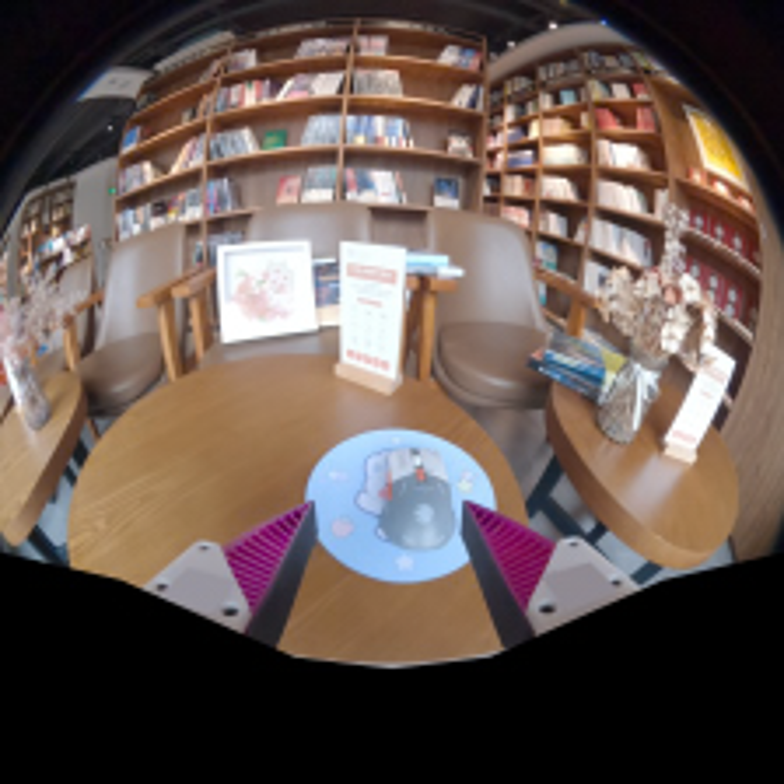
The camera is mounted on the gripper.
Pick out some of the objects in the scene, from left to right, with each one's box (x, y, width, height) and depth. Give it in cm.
- brown leather chair: [196, 203, 175, 165], 90.7 cm
- white framed picture: [217, 242, 101, 101], 79.4 cm
- white menu sign: [340, 242, 66, 140], 39.7 cm
- stack of books: [343, 168, 63, 35], 147.6 cm
- brown leather chair: [427, 210, 123, 200], 94.1 cm
- stack of books: [528, 329, 98, 73], 52.8 cm
- glass flower vase: [598, 343, 70, 101], 37.2 cm

